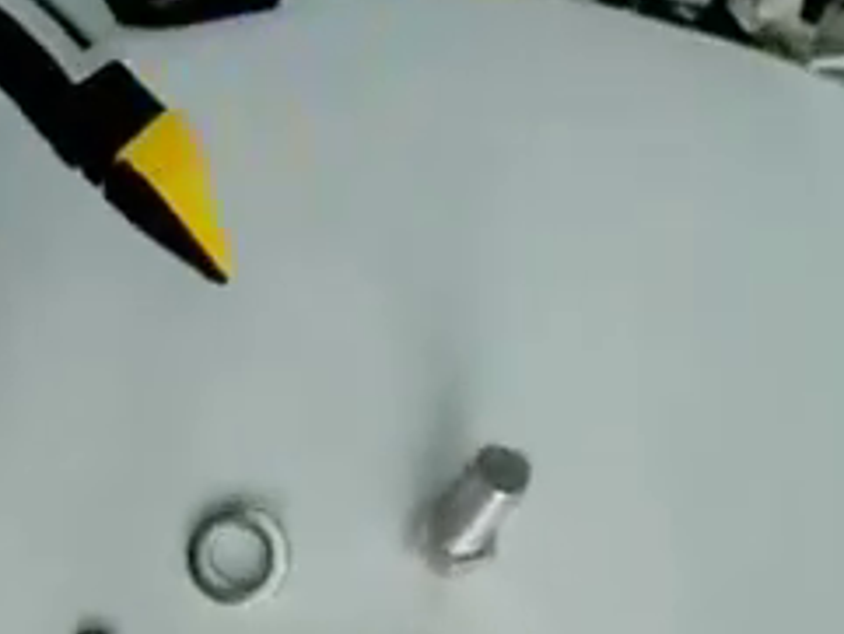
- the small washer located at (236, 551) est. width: 3.6 cm
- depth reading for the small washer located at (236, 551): 25.5 cm
